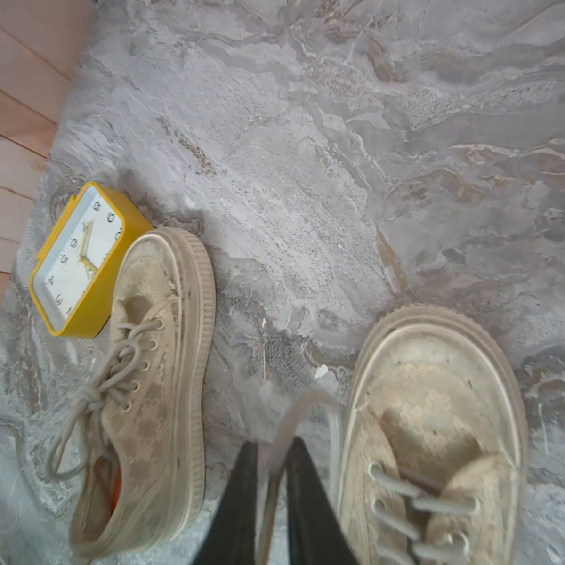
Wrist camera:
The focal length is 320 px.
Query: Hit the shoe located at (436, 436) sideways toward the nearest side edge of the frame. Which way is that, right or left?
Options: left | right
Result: right
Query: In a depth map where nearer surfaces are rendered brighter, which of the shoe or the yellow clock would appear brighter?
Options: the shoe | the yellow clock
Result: the shoe
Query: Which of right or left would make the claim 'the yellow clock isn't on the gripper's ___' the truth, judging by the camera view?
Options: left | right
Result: right
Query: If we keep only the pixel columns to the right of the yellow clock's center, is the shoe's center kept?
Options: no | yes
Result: yes
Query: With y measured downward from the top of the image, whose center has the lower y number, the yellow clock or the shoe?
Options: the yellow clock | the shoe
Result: the yellow clock
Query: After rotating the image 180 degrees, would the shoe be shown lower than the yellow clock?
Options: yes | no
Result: no
